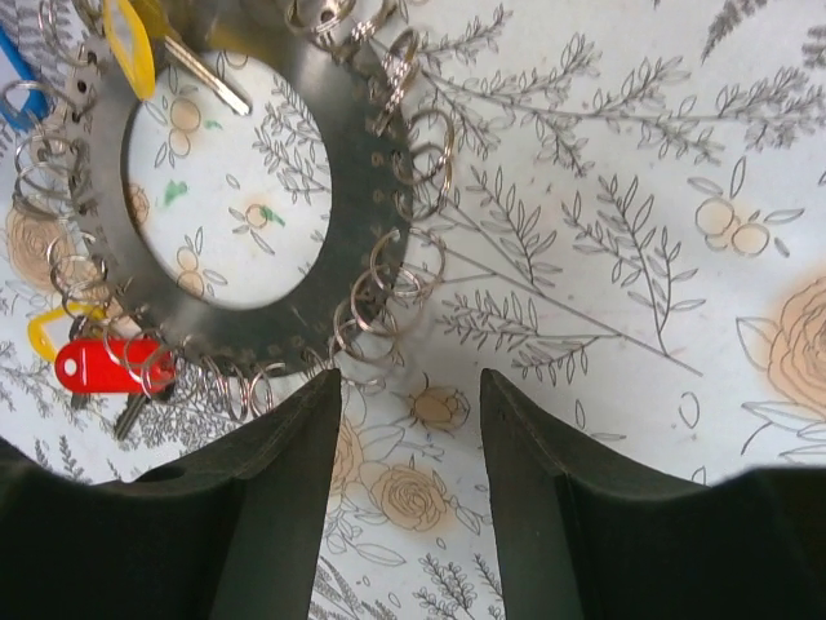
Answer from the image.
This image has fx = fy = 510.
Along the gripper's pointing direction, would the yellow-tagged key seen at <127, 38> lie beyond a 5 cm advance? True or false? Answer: true
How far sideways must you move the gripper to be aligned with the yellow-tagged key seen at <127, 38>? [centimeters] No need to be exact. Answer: left by 8 cm
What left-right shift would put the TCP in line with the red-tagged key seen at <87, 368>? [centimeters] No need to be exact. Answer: left by 13 cm
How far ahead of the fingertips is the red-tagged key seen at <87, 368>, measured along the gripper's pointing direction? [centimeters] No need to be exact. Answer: 3 cm
